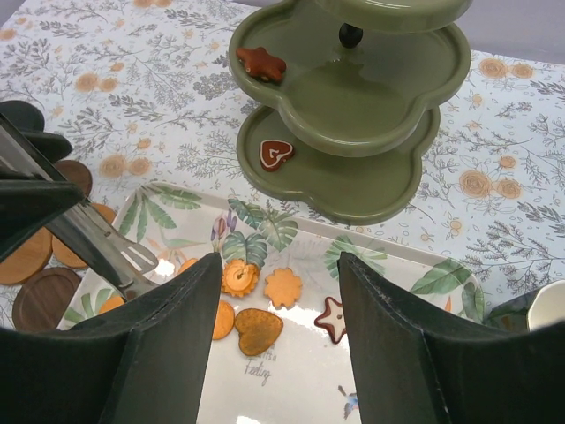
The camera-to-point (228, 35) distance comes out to 58.2 cm.
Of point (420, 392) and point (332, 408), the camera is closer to point (420, 392).
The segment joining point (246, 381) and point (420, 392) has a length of 34.2 cm.
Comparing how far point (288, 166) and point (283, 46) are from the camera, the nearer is point (283, 46).
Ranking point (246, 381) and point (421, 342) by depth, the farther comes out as point (246, 381).
